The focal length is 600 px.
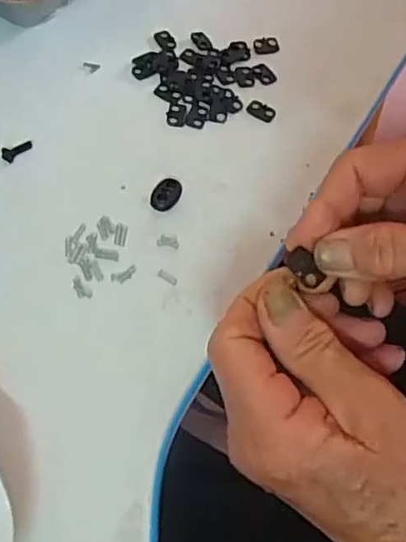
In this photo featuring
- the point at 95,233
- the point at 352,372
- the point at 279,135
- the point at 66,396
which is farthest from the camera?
the point at 279,135

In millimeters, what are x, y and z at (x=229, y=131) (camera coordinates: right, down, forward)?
(17, -87, 371)

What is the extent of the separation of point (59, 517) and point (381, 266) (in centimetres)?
16.8

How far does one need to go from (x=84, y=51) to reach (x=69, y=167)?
0.099 metres

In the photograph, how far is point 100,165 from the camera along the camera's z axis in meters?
0.348

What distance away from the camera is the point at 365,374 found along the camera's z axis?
245mm

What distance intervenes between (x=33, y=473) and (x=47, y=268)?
0.096 m

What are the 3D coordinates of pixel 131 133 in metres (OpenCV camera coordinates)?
(-0.044, -0.084, 0.360)

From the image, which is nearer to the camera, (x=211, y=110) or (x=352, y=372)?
(x=352, y=372)

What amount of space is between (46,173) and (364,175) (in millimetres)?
179

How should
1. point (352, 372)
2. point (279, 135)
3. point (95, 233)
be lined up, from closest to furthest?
1. point (352, 372)
2. point (95, 233)
3. point (279, 135)

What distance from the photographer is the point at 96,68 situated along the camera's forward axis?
382 millimetres

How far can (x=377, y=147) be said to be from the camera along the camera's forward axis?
0.863 feet

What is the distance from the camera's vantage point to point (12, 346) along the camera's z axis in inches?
11.76

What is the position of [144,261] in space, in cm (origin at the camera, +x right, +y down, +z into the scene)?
(-3.2, -0.6, 32.4)

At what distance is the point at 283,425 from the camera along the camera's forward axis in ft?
0.758

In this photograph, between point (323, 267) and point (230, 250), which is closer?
point (323, 267)

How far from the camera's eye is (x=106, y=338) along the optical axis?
12.09 inches

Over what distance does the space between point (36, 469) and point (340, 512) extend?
0.127 metres

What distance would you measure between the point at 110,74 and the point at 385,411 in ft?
0.860

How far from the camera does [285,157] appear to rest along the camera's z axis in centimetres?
36.8

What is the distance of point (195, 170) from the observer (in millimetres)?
354

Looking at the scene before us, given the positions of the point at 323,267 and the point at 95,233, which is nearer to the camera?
the point at 323,267
